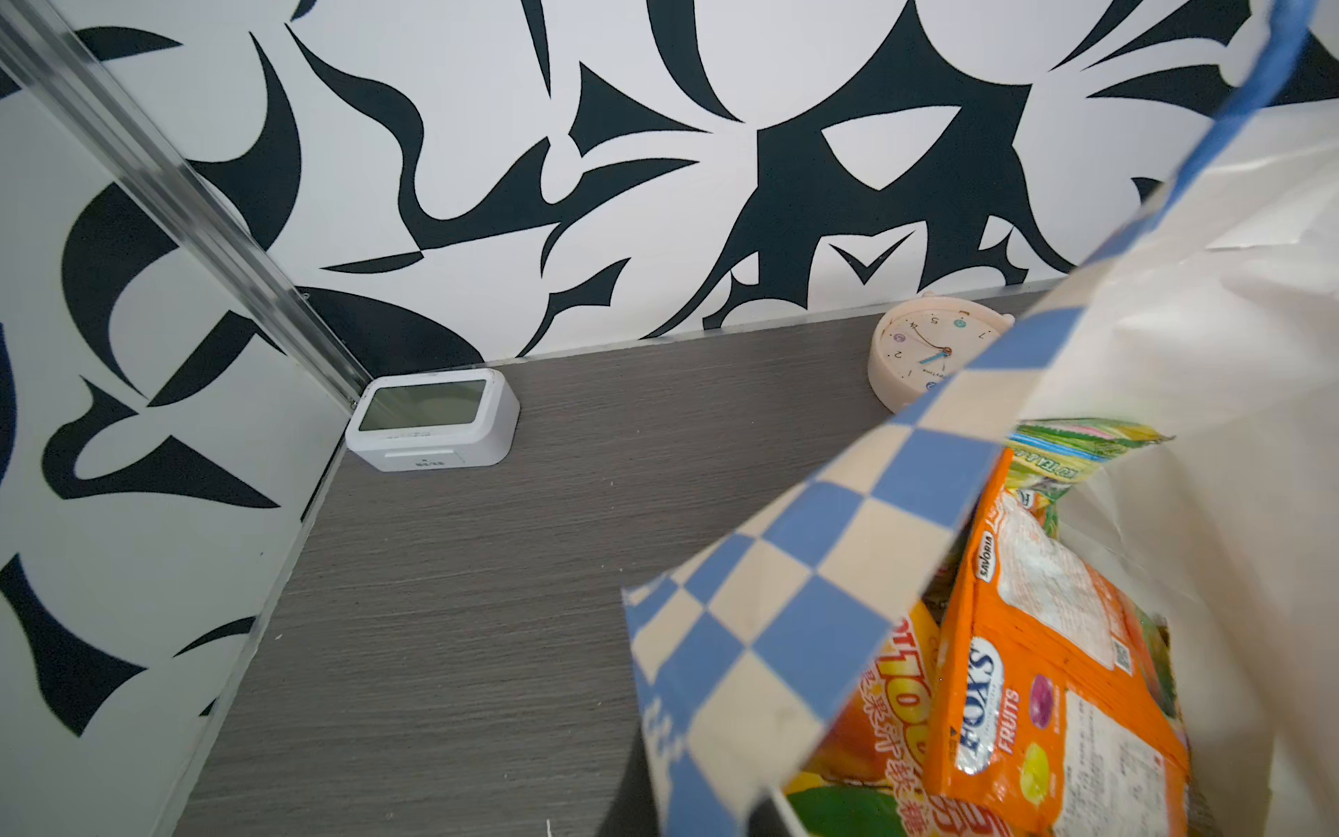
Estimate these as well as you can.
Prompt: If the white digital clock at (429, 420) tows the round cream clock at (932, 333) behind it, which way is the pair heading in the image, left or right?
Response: left

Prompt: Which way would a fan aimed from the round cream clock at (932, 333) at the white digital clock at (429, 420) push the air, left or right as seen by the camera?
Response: left

